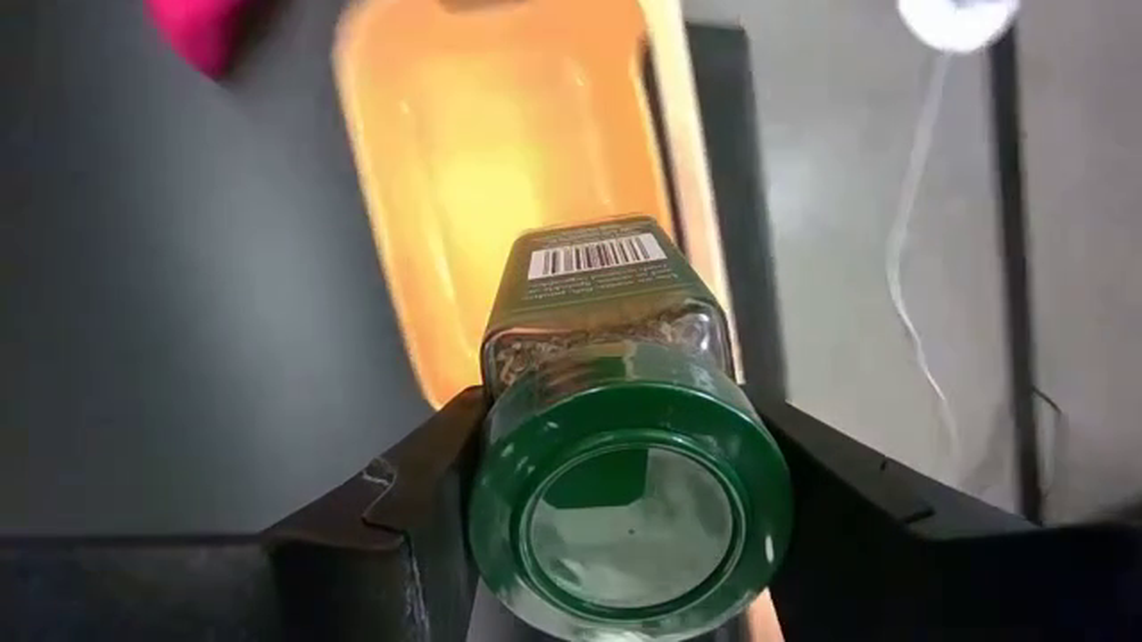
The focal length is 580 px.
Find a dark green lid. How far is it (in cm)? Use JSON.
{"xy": [632, 509], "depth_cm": 7.5}
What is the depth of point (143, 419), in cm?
23.7
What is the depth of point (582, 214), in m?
0.253
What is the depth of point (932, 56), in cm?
119.4
